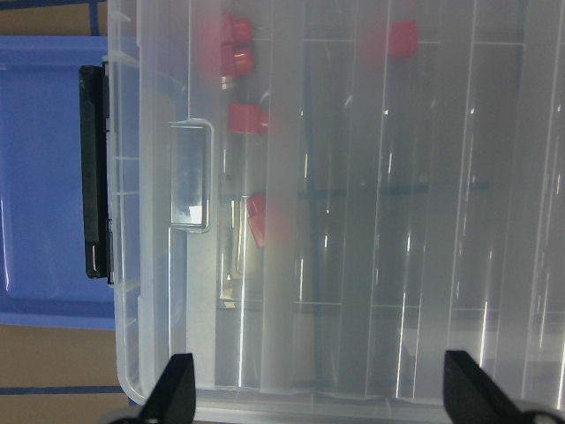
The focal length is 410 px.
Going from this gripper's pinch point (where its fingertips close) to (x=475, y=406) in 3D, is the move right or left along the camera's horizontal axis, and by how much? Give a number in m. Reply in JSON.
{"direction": "right", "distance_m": 0.044}

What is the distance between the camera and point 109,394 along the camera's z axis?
510 millimetres

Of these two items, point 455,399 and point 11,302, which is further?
point 11,302

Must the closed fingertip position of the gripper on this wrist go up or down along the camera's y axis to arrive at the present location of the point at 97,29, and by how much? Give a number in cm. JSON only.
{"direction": "up", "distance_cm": 26.5}

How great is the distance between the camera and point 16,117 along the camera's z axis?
475 mm

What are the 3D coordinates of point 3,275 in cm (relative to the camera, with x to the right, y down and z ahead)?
(-34.1, 7.4, 49.4)

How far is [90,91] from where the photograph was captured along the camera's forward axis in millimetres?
321

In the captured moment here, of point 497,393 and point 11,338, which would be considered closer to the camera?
point 497,393

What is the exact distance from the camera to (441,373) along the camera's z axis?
0.265 m

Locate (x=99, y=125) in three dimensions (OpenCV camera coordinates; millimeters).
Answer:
(-147, -69, 324)

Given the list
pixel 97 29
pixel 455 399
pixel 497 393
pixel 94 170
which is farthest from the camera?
pixel 97 29

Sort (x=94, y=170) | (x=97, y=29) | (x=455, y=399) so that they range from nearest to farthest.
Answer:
(x=455, y=399) → (x=94, y=170) → (x=97, y=29)

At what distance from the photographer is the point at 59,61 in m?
0.460

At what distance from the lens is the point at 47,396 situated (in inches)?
20.26

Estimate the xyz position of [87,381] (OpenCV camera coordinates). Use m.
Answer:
(-0.246, 0.209, 0.509)

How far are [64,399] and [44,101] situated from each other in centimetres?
36.7

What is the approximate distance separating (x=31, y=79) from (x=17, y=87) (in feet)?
0.064

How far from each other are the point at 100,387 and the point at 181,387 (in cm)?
45.9

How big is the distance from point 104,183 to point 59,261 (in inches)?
8.77

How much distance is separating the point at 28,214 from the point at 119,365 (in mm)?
278

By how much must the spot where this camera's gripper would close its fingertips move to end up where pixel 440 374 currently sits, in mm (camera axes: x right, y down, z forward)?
(89, 47, 105)

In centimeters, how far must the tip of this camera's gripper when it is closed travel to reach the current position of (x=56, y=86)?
46.0

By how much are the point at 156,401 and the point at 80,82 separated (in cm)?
29.0

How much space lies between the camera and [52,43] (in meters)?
0.442

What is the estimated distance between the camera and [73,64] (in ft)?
1.516

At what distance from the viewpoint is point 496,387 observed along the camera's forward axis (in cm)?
11.4

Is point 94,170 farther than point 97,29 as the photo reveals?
No
